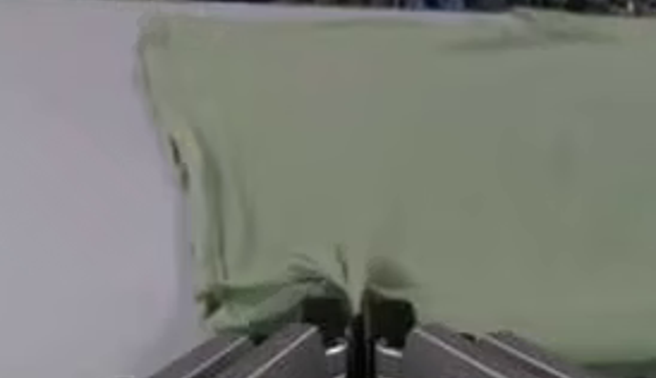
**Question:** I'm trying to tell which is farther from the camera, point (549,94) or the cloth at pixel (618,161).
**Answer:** point (549,94)

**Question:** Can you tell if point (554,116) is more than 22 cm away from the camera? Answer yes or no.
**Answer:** yes

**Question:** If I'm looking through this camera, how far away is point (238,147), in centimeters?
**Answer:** 43.8 cm

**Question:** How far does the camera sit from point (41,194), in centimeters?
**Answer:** 39.0 cm

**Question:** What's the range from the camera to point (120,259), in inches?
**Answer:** 14.0 in

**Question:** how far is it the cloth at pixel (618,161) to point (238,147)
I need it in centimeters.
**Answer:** 22.3 cm

